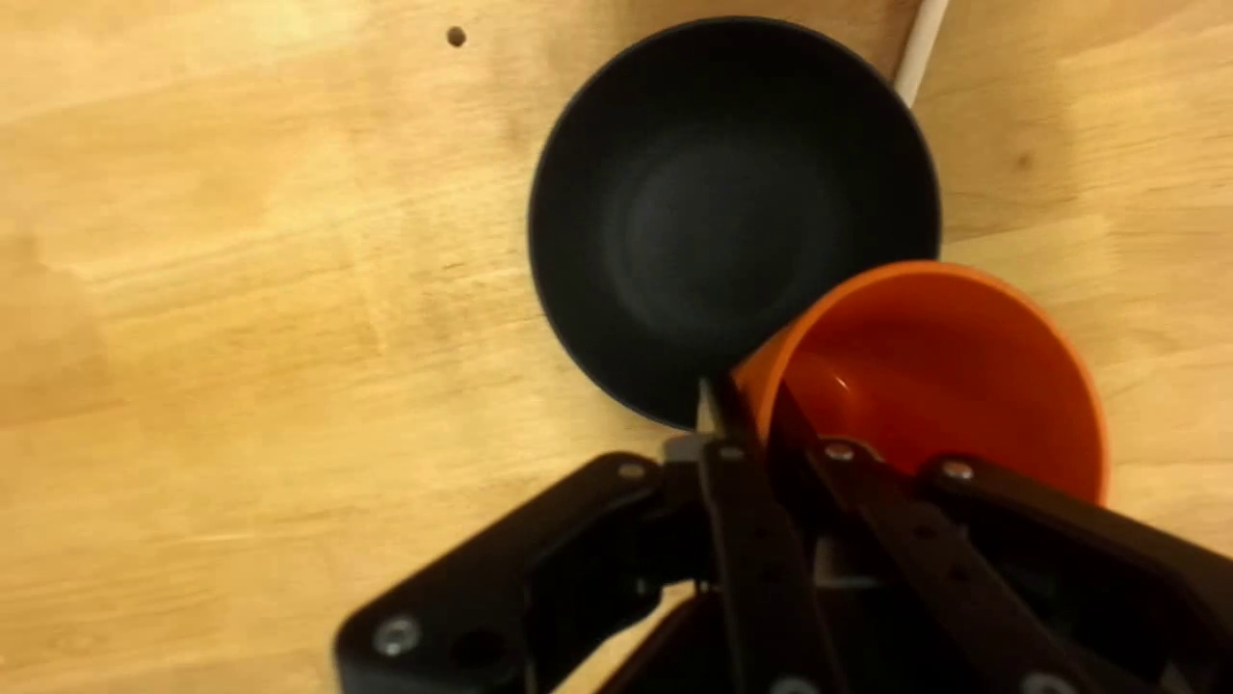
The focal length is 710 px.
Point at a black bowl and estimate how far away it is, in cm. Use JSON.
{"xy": [738, 181], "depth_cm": 35.0}
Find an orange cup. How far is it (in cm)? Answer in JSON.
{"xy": [927, 364], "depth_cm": 19.5}
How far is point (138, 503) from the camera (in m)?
0.394
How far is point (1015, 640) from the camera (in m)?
0.074
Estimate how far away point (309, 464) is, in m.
0.386
